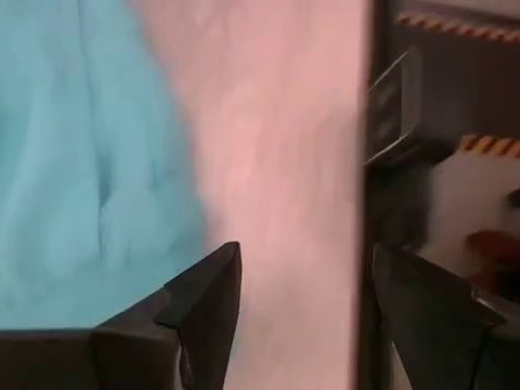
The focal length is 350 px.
what sideways move puts the gripper in line with the turquoise cloth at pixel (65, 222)?
A) left by 107 mm B) right by 107 mm
Answer:
A
distance from camera to the turquoise cloth?
A) 338 mm B) 707 mm C) 162 mm
Answer:
C
